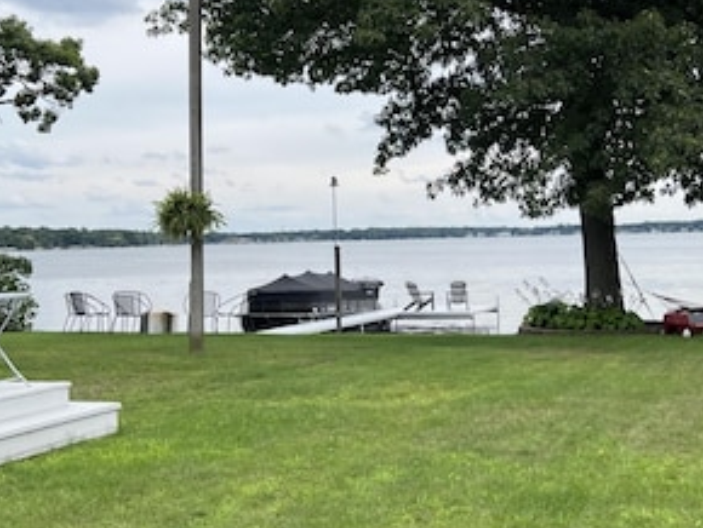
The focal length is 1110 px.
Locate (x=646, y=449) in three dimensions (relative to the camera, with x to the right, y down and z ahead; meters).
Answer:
(1.67, 1.05, 6.28)

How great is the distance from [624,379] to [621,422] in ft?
7.83

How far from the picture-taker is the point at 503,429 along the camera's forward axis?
6932 millimetres

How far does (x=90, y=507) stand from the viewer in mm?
5180

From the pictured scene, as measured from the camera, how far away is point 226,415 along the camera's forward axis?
7661 mm

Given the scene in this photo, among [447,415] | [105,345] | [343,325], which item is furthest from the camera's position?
[343,325]

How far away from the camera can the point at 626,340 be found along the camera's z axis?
14210mm

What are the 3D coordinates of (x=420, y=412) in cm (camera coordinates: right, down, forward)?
(48, 102, 769)

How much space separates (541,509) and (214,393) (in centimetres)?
452

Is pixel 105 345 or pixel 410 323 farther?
pixel 410 323

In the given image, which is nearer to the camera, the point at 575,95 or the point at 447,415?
the point at 447,415

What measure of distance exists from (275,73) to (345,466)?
11.0 m

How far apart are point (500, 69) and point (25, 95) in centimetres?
820

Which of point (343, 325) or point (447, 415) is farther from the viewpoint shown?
point (343, 325)

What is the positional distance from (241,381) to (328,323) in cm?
1509

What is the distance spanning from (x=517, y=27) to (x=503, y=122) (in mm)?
1795

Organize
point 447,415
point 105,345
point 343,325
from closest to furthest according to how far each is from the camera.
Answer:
point 447,415 → point 105,345 → point 343,325

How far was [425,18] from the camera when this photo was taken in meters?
13.1

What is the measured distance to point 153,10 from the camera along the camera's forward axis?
16.6 meters

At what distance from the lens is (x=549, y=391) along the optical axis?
873 centimetres

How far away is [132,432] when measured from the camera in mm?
7235

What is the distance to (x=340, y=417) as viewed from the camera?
7.50 meters

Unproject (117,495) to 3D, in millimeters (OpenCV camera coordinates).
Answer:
(-1101, 1090, 5407)
